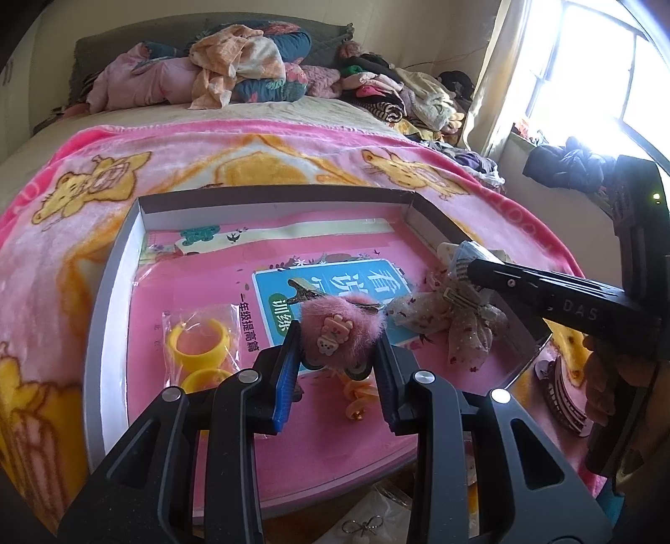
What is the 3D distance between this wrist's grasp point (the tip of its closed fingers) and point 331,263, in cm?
9.0

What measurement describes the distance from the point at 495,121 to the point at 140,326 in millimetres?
1956

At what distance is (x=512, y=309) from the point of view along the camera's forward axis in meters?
0.192

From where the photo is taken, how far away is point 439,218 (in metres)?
0.270

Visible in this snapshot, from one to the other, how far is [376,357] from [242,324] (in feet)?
0.306

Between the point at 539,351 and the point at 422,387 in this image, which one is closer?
the point at 422,387

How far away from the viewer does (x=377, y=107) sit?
1.304 metres

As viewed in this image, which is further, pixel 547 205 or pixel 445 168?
pixel 547 205

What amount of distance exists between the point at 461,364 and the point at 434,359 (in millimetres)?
20

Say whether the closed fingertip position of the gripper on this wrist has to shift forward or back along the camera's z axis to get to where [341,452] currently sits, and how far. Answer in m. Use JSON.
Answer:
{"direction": "back", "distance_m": 0.023}

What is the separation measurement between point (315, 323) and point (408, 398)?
46 mm

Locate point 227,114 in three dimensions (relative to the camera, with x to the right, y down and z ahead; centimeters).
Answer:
(-32.5, -46.0, 63.6)

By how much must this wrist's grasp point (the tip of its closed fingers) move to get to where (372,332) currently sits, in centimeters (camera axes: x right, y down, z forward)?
(1.5, -0.9, -3.3)

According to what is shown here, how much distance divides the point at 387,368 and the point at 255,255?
0.150m

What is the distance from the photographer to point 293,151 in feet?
1.358

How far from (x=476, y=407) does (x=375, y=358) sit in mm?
44

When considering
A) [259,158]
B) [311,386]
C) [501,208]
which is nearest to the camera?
[311,386]

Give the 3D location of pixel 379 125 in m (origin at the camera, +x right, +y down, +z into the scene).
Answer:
(0.176, -0.549, 0.888)

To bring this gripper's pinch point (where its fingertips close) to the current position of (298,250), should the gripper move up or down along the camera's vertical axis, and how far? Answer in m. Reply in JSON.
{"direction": "up", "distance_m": 0.049}

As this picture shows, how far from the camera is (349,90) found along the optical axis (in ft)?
4.491

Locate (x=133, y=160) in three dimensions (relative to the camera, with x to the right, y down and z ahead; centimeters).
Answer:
(-31.4, -16.5, 28.8)

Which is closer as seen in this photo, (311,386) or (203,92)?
(311,386)

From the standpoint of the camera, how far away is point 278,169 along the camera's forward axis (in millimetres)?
343

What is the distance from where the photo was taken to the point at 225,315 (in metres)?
0.143

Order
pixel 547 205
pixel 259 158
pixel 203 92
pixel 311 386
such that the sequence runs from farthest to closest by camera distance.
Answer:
pixel 547 205 > pixel 203 92 > pixel 259 158 > pixel 311 386

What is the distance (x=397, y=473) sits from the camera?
101mm

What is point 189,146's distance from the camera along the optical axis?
0.347 m
